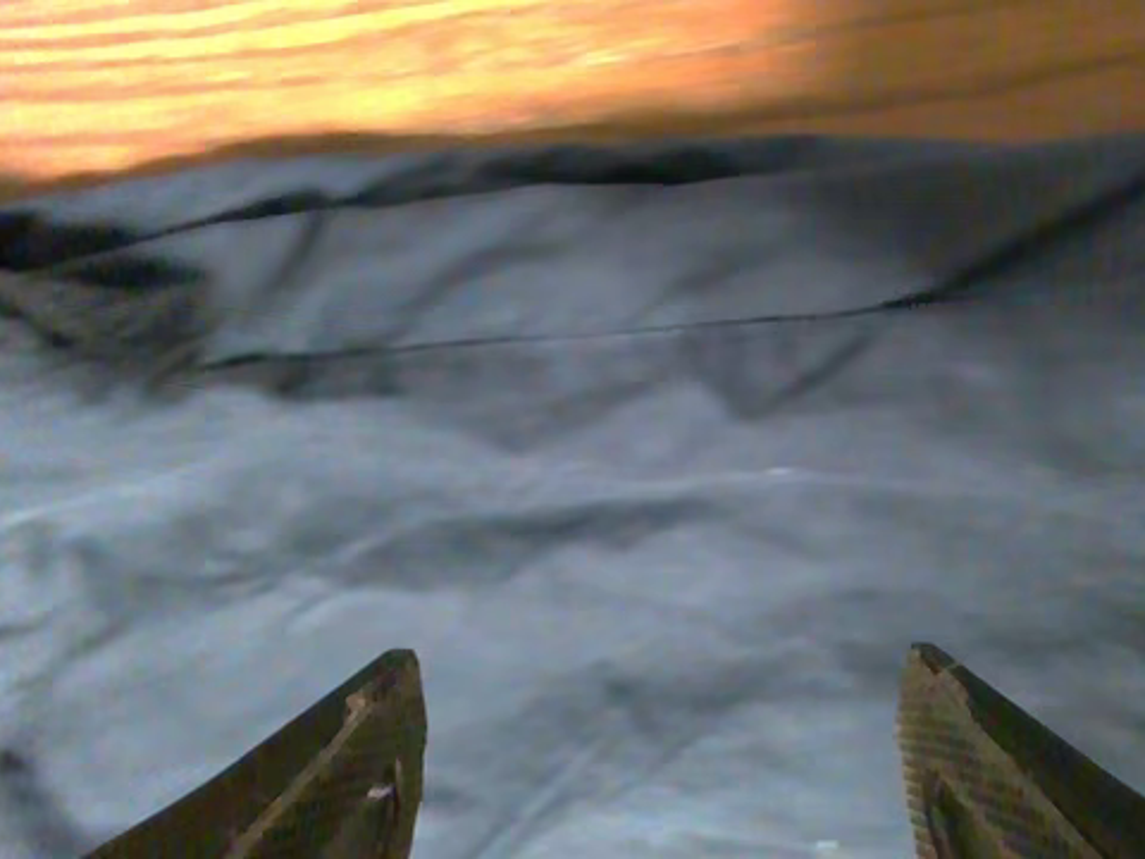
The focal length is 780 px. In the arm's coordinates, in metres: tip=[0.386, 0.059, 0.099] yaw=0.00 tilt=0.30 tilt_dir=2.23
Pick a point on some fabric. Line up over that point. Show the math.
Fabric: at (688, 454)
Where the gripper would land: (738, 478)
Offset right in the image ≈ -0.014 m
Offset up in the image ≈ 0.006 m
Image right, in the arm's axes = (cos(yaw), sin(yaw)) = (cos(0.00), sin(0.00)) = (1.000, 0.000)
Image up, in the arm's axes = (-sin(yaw), cos(yaw)) = (0.000, 1.000)
Move = offset right × image right + offset up × image up = -0.014 × (1.000, 0.000) + 0.006 × (0.000, 1.000) = (-0.014, 0.006) m
Goal = tip + move = (0.386, 0.059) + (-0.014, 0.006) = (0.372, 0.065) m
Length of the move = √((-0.014)² + 0.006²) = 0.015 m
Lined up before the move (within 0.02 m)? 0.015 < 0.02, so yes
